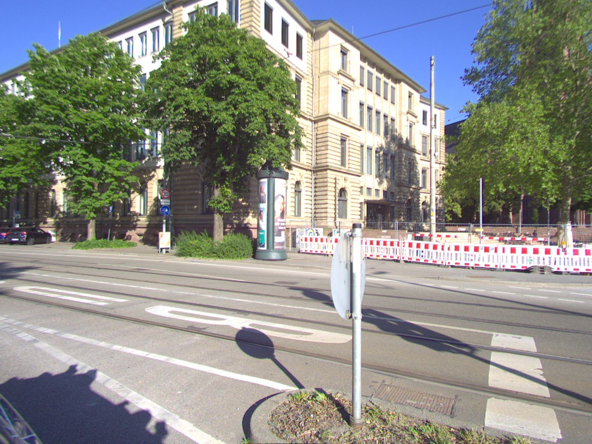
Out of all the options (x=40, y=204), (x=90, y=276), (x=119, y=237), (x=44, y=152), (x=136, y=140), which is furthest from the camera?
(x=40, y=204)

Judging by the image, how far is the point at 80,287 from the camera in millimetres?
9375

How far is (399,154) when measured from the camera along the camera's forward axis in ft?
144

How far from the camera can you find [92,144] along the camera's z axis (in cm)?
2396

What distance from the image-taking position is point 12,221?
4299cm

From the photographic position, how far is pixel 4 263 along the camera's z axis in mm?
15724

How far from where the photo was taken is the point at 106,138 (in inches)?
1044

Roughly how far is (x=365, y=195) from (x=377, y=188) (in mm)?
3037

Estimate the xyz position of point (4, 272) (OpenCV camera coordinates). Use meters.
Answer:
(-9.89, 1.67, 12.39)

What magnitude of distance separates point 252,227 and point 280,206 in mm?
7419

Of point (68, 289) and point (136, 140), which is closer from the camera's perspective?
point (68, 289)

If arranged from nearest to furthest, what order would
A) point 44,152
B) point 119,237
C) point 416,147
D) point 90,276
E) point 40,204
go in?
point 90,276
point 44,152
point 119,237
point 40,204
point 416,147

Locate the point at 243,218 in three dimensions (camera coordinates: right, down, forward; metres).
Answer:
(-3.66, -0.23, 25.77)

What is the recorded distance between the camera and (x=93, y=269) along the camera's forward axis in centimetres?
1381

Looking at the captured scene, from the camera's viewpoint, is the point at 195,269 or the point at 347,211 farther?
the point at 347,211

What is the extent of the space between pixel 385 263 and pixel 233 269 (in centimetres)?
753

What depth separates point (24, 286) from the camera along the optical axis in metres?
9.47

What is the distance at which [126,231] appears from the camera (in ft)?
106

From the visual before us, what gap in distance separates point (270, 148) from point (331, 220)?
1618 cm

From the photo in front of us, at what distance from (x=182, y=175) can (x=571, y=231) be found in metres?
30.0

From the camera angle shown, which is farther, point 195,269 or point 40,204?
point 40,204

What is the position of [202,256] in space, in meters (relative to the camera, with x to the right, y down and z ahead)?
(-4.90, 1.77, 19.24)

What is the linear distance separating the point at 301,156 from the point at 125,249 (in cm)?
1620
